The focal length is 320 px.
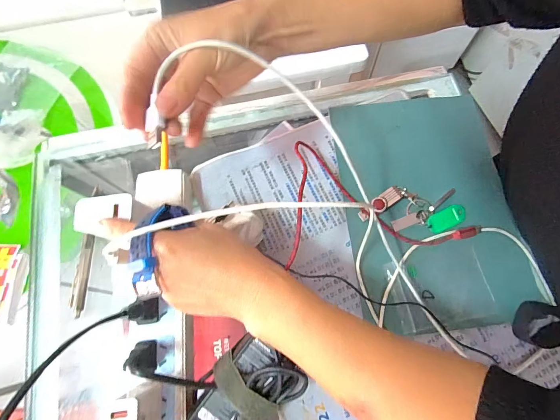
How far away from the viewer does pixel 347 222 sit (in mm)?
354

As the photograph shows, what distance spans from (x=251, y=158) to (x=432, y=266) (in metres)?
0.237

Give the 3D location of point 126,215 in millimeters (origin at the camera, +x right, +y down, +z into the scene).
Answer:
(-131, 4, 281)

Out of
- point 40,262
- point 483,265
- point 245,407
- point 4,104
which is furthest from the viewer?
point 4,104

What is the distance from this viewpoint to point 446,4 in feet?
0.844

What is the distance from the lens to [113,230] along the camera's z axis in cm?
27.0

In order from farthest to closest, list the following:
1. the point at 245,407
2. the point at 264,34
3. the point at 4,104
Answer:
1. the point at 4,104
2. the point at 245,407
3. the point at 264,34

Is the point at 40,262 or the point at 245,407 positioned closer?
the point at 245,407

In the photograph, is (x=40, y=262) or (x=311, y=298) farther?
(x=40, y=262)

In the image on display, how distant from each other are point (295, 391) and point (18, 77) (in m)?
0.826

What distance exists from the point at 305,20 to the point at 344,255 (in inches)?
9.07

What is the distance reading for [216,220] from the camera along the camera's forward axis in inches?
12.30

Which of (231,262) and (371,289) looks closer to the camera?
(231,262)

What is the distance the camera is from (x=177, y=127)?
215 millimetres

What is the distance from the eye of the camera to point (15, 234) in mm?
681

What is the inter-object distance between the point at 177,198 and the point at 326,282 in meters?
0.182

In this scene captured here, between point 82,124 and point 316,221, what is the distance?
608 mm

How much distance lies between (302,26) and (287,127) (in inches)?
6.17

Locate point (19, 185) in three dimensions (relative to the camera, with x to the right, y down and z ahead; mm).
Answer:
(-513, -49, 657)

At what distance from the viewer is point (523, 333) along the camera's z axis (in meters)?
0.311

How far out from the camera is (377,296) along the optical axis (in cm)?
33.5

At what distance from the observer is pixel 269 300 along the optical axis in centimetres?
22.8

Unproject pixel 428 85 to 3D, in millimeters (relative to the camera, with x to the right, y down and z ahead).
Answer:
(198, -167, 403)
